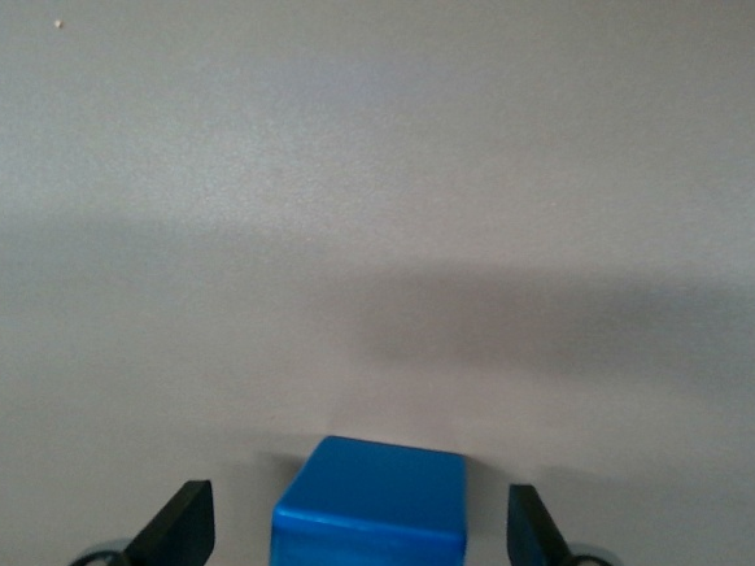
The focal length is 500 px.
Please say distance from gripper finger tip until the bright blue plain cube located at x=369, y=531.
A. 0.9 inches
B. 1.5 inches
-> B. 1.5 inches
